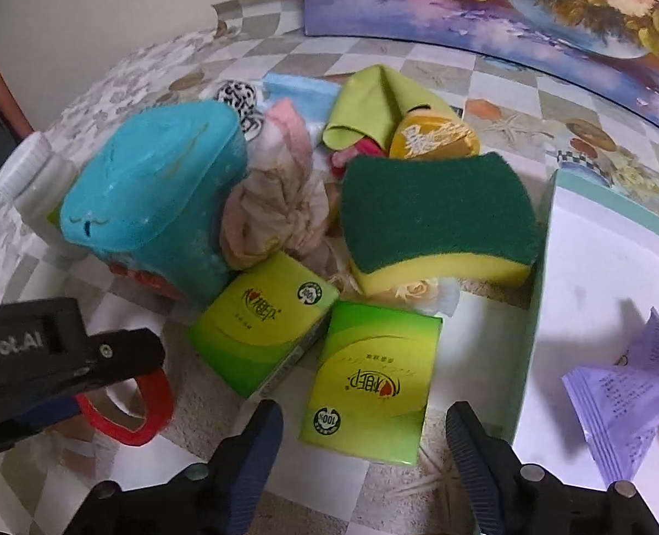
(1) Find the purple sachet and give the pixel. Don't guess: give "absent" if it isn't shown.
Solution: (630,397)
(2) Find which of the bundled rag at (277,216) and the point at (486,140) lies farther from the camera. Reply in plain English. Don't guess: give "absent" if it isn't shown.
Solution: Looks like the point at (486,140).
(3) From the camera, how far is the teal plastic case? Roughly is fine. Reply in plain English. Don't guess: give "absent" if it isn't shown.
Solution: 11 cm, roughly.
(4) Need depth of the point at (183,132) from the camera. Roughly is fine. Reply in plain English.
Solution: The camera is 12 cm from the point at (183,132).
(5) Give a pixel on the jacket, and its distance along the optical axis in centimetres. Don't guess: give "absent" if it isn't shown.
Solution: absent
